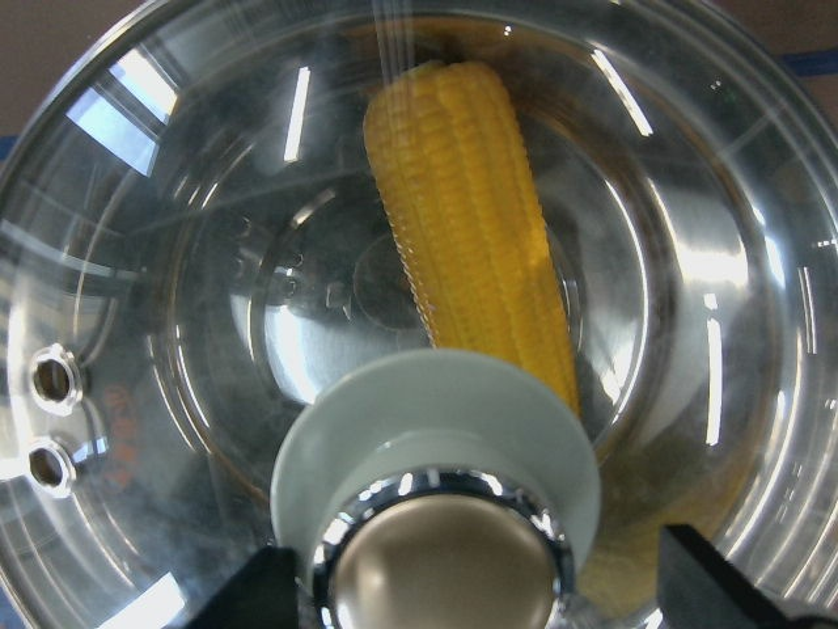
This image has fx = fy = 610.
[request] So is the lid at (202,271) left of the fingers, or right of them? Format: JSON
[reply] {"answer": "left"}
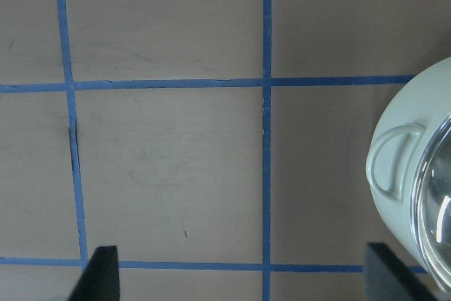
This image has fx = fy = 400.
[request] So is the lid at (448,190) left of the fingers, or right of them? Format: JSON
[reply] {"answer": "right"}
